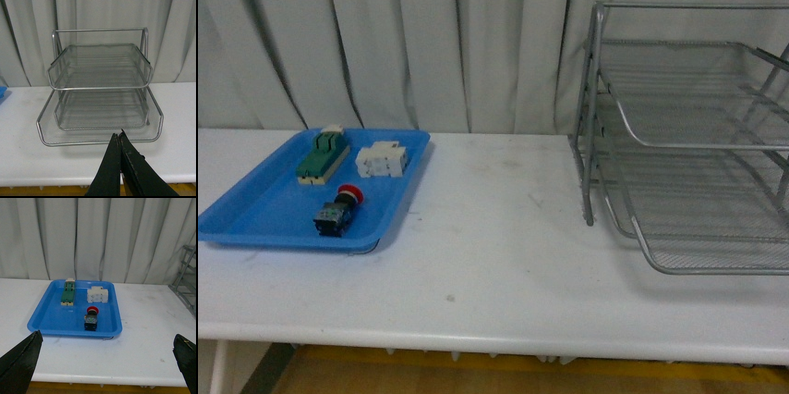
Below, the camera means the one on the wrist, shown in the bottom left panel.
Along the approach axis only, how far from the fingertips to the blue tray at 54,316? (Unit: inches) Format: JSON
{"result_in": 13.9}

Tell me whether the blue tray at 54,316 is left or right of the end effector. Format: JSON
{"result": "left"}

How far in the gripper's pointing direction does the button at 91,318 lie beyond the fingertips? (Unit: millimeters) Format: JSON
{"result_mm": 306}

